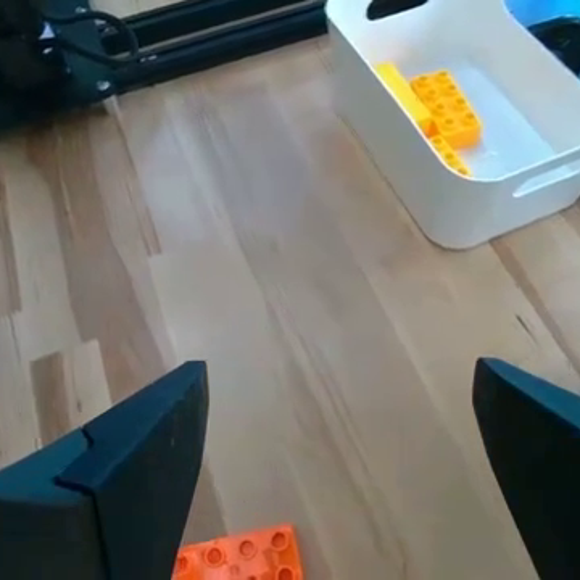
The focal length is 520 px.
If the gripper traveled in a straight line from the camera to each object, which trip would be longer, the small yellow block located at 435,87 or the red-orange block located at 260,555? the small yellow block
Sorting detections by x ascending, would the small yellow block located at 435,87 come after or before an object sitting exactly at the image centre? after
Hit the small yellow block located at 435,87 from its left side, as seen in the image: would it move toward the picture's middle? no
